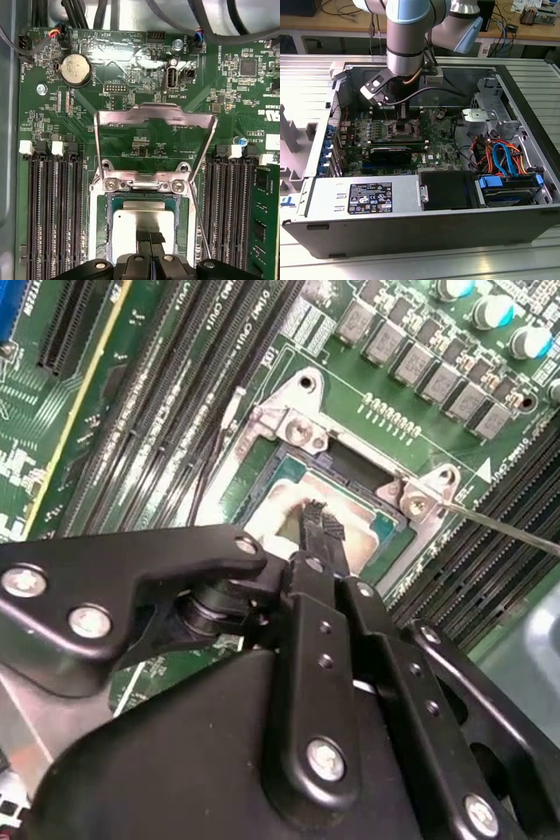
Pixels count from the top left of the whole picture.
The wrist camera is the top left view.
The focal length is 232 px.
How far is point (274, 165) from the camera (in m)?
0.14
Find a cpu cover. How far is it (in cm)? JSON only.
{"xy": [155, 108], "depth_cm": 10.8}
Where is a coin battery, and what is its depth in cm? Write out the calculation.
Pixel: (75, 69)
Edges: (63, 55), (87, 83)
Apparent span = sqrt((87 - 63)^2 + (83 - 55)^2) = 37 px
Physical span: about 2.4 cm
Distance = focal length * physical span / apparent span = 232 * 2.4 / 37 = 15.0 cm
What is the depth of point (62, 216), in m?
0.16
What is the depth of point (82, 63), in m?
0.16
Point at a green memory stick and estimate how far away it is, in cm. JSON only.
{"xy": [266, 216], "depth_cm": 14.5}
